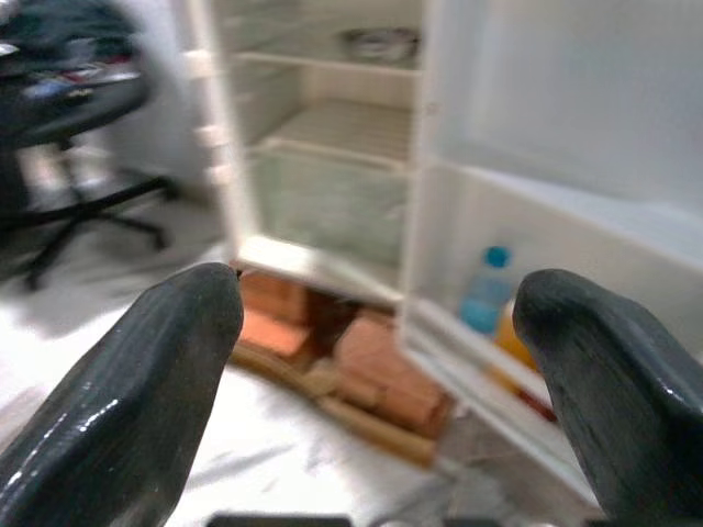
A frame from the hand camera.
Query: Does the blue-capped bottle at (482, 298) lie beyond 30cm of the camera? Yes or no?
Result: Yes.
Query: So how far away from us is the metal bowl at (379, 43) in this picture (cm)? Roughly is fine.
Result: Approximately 78cm.
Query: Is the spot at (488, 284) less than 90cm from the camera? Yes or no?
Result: Yes.
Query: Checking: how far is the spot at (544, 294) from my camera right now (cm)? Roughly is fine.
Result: The spot at (544, 294) sits about 9cm away.
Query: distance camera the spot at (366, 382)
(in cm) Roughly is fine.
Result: I'd estimate 91cm.
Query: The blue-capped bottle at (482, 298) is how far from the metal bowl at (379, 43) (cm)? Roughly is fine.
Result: Roughly 48cm in a straight line.
